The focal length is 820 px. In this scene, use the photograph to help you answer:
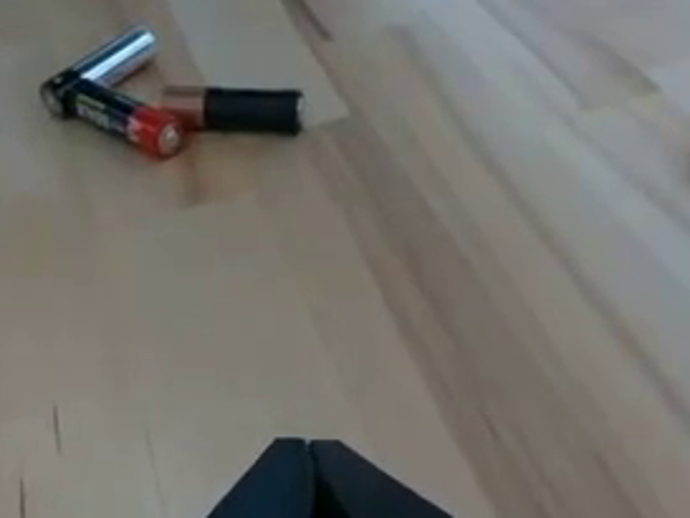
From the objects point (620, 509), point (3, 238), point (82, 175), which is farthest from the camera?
point (82, 175)

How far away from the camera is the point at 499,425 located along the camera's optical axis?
7.62 inches

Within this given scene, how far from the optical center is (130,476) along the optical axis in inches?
7.28

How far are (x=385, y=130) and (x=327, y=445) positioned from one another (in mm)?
191

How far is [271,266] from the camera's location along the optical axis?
0.24 metres

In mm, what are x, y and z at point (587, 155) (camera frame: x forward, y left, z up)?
(266, -72, 31)

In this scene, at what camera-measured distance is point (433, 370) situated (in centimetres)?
20.6

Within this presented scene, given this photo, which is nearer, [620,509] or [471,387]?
[620,509]

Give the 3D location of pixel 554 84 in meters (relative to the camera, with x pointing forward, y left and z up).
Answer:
(0.297, -0.069, 0.058)

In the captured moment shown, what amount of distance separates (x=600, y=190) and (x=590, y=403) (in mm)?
78

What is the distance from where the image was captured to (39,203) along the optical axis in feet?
0.86

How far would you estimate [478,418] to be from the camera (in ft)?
0.64

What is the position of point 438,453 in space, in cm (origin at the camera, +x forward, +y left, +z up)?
(18.8, -2.1, -4.4)

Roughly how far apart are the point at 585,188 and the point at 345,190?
69 millimetres

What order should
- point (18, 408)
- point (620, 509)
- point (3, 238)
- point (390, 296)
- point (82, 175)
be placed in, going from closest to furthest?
point (620, 509), point (18, 408), point (390, 296), point (3, 238), point (82, 175)

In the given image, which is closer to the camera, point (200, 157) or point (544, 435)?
point (544, 435)

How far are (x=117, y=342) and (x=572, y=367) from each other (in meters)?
0.12

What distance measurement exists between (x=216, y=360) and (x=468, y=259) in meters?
0.08

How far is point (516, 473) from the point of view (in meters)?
0.18

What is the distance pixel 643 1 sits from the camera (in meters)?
0.33

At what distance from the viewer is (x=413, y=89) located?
0.30 meters

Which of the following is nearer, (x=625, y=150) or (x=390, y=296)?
(x=390, y=296)

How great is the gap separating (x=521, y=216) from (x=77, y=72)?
6.54 inches
